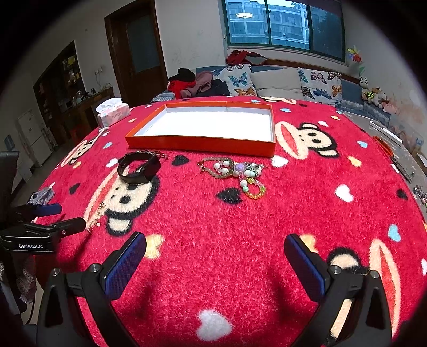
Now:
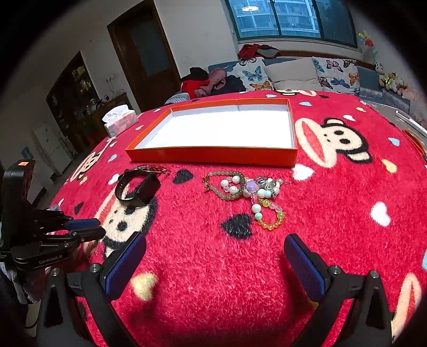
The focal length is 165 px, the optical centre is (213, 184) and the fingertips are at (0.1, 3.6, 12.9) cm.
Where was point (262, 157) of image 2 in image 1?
[248, 147]
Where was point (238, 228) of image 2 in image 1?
[230, 197]
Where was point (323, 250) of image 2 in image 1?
[297, 213]
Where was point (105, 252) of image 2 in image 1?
[108, 223]
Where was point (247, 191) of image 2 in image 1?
[237, 171]
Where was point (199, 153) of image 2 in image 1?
[195, 142]
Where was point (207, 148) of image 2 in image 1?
[202, 138]
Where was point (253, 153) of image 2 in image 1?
[240, 144]
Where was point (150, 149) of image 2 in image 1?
[150, 136]
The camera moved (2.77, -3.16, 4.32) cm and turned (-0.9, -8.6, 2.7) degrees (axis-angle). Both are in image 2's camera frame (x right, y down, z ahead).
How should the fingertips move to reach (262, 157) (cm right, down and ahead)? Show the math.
In image 1: (248, 147)
Lens distortion: small
With the camera's turn undone = (248, 147) rotated by (0.9, 8.6, -2.7) degrees = (273, 140)
Shift in y = 140 − 157 = -17 px
Pixels from centre = 140 − 184 = -44 px
Depth = (focal length × move down − pixels from centre × move ahead) ÷ shift = (165 × (-3.16) − (-44) × 4.32) ÷ (-17) = (-521.4 − (-190.08)) ÷ (-17) = -331.32 ÷ (-17) = 19.5 cm
Right of the camera ≈ 6.0 cm
Down from the camera ≈ -3.4 cm
Offset = (right, down, depth) − fingertips = (6.0, -3.4, 19.5) − (0.1, 3.6, 12.9) = (5.9, -7.0, 6.6) cm
Between the fingers? no
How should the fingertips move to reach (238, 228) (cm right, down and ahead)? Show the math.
In image 1: (230, 197)
Lens distortion: small
With the camera's turn undone = (230, 197) rotated by (0.9, 8.6, -2.7) degrees = (256, 193)
Shift in y = 193 − 228 = -35 px
Pixels from centre = 193 − 184 = 9 px
Depth = (focal length × move down − pixels from centre × move ahead) ÷ shift = (165 × (-3.16) − 9 × 4.32) ÷ (-35) = (-521.4 − 38.88) ÷ (-35) = -560.28 ÷ (-35) = 16.0 cm
Right of the camera ≈ 2.6 cm
Down from the camera ≈ 4.4 cm
Offset = (right, down, depth) − fingertips = (2.6, 4.4, 16.0) − (0.1, 3.6, 12.9) = (2.5, 0.8, 3.1) cm
Between the fingers? no
